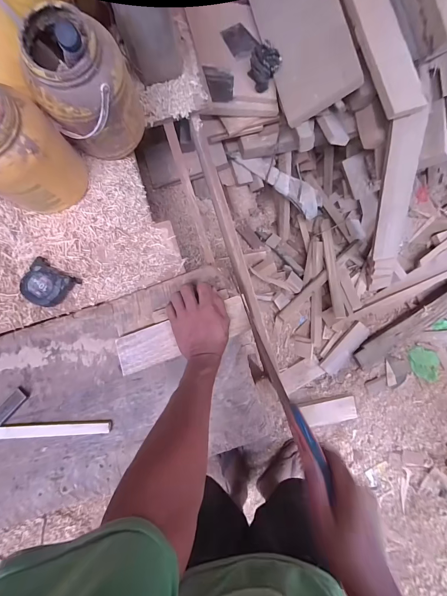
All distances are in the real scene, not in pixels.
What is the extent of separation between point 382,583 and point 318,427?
1.020 meters

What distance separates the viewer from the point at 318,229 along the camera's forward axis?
1.181m

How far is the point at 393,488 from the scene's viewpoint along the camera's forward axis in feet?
4.047

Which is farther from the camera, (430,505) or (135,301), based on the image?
(430,505)

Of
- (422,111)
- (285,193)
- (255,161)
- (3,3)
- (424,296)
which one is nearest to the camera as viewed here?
(3,3)

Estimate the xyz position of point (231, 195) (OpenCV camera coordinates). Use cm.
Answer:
(3.1, -37.2, 98.1)

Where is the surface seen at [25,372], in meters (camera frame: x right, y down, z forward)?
(-0.393, 0.147, 0.543)

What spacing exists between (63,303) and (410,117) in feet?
3.137

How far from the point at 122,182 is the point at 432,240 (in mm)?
1261

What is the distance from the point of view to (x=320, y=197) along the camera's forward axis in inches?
42.38

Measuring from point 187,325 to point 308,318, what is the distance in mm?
793

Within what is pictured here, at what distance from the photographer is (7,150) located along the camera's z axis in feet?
1.334

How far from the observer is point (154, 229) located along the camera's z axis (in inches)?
23.70

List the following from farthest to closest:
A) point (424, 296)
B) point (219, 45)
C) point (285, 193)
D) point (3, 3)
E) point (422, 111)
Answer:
point (424, 296) → point (285, 193) → point (219, 45) → point (422, 111) → point (3, 3)

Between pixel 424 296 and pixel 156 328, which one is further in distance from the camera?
pixel 424 296

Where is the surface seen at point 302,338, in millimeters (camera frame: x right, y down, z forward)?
(332, 171, 1146)

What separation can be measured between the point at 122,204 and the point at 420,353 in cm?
130.3

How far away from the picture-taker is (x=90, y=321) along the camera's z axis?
55.7 centimetres

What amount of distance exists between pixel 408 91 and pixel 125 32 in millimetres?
649

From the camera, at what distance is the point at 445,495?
1.218m

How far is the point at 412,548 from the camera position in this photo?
1.215 m

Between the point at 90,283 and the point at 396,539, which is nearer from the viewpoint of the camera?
the point at 90,283

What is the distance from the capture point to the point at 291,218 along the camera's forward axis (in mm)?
1218
